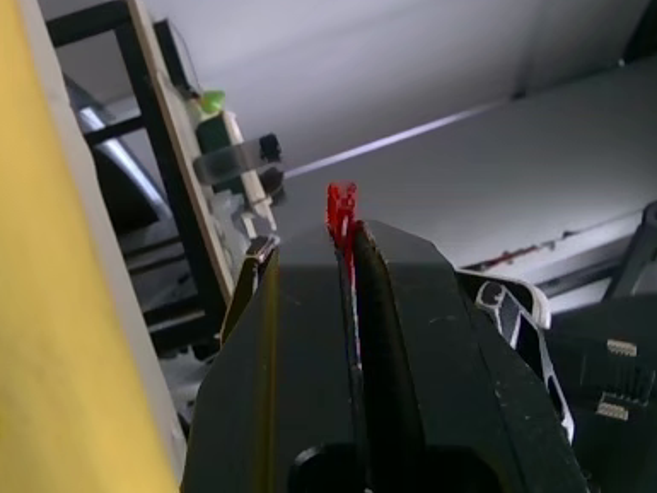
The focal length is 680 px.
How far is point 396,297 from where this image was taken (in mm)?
73

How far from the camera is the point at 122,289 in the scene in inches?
25.19

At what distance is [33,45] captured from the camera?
1.984ft

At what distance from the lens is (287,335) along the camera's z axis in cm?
6.7

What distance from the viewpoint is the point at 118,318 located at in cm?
59.9

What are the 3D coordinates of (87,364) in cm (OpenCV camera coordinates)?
(-17.5, 8.5, 48.6)

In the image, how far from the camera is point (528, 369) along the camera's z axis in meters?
0.07

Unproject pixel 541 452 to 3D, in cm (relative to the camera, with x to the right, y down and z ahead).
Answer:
(1.9, 1.8, 6.3)

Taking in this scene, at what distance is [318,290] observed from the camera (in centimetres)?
7.2

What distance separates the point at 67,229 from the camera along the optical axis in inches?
21.30

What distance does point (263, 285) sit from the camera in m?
0.07
